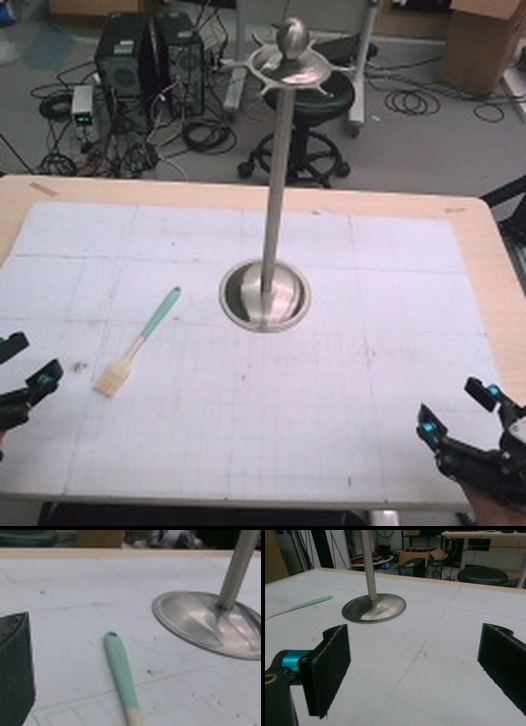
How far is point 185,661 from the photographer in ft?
1.137

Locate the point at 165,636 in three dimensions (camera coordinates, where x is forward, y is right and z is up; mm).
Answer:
(380, 34, -8)

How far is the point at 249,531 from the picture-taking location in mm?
386

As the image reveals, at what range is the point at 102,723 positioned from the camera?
0.255 m

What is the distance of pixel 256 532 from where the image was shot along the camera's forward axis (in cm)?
38.6

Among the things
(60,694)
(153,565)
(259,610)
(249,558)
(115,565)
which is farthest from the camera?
(153,565)

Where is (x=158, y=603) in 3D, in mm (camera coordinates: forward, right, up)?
(436, 31, 27)

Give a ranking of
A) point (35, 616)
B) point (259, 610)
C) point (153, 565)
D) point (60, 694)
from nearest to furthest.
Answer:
point (60, 694), point (35, 616), point (259, 610), point (153, 565)

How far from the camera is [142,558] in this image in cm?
58.4

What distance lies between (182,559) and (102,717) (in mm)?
412

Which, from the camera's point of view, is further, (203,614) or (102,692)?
(203,614)

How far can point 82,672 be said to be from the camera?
11.79 inches

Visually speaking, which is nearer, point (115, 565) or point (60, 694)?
point (60, 694)

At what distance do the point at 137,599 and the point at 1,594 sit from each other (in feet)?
0.478

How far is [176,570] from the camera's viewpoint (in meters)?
0.567

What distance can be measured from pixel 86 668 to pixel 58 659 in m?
0.023

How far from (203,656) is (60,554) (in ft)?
0.850

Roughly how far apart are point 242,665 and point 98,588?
7.13 inches

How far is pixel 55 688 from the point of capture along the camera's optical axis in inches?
10.83

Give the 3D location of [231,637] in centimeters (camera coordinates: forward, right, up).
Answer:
(39.3, 10.1, -1.0)

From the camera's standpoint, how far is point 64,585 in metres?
0.437

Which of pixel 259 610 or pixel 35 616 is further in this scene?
pixel 259 610

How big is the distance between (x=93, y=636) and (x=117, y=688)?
0.075 metres
